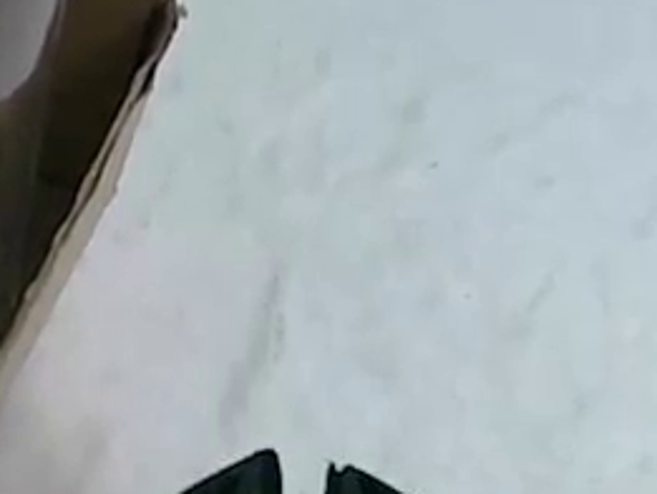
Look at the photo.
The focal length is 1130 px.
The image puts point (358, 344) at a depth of 0.220 m.
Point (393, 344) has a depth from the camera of 0.223 m.
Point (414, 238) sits 0.240 m from the camera.
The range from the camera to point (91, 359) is 0.199 m.
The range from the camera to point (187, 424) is 0.198 m.
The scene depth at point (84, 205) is 0.149 m.
